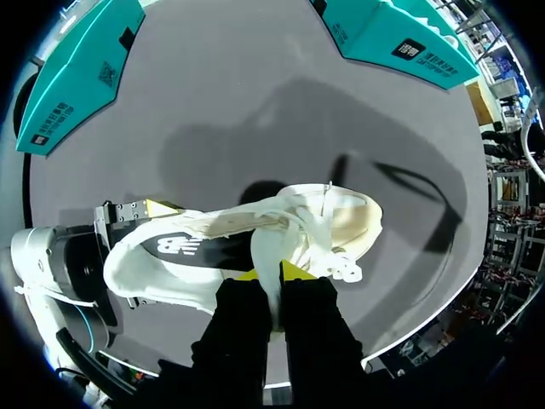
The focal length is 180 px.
> Distance of the dark insole located at (192, 246) from the lens, in inches? Answer in a sentence.
The distance from the camera to the dark insole located at (192, 246) is 6.6 inches.
> Estimate the distance between the camera and the spot at pixel (214, 141). [inches] Answer in a sentence.
From the look of it, the spot at pixel (214, 141) is 8.2 inches from the camera.
> Is the spot at pixel (147, 272) more than 2 inches from where the picture was taken? Answer yes or no.
Yes.
> Depth of the spot at pixel (173, 198) from the viewer, in inches? Answer in a sentence.
The camera is separated from the spot at pixel (173, 198) by 8.0 inches.
> Which has more distance from the camera: the spot at pixel (278, 220) or the spot at pixel (236, 89)? Answer in a sentence.
Between the spot at pixel (236, 89) and the spot at pixel (278, 220), the one lying at greater depth is the spot at pixel (236, 89).
